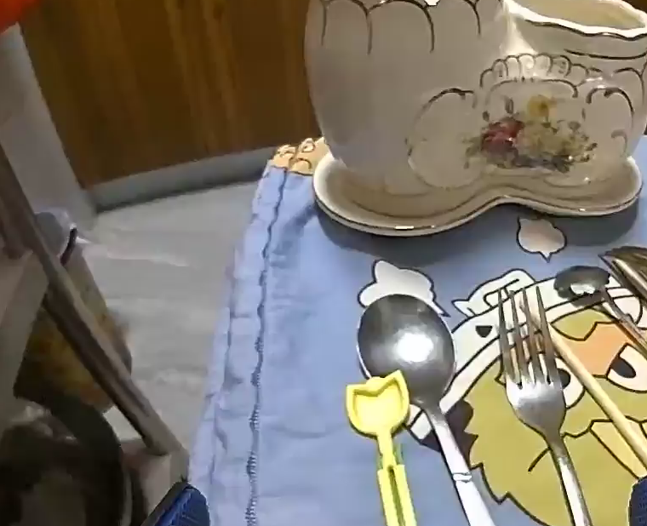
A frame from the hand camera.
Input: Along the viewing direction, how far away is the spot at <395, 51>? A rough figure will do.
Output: Maybe 8 inches.
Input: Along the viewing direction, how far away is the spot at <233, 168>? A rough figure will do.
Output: Maybe 49 inches.
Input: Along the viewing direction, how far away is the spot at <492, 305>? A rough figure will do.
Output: Maybe 9 inches.
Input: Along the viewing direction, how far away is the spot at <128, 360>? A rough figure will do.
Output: Maybe 36 inches.
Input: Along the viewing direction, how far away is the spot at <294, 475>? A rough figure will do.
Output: Maybe 7 inches.
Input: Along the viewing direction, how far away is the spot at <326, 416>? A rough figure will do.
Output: Maybe 8 inches.
